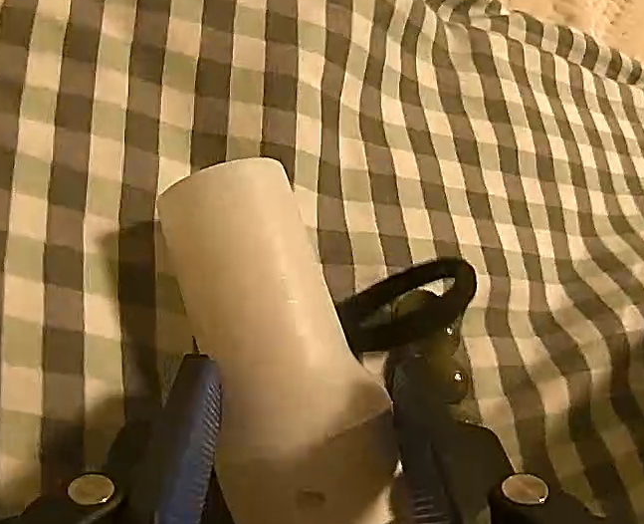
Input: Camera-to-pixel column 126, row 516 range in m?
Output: Approximately 0.075 meters
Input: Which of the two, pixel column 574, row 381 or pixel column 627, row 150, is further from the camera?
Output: Pixel column 627, row 150
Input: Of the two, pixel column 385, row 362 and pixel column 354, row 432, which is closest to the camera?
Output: Pixel column 354, row 432
